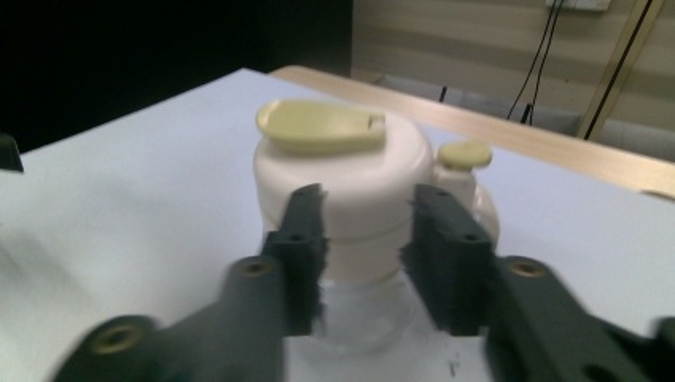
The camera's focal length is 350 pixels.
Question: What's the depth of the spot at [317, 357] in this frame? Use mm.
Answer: ~190 mm

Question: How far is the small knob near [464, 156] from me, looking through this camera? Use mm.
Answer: ~140 mm

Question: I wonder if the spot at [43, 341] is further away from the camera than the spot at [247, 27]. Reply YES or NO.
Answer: NO

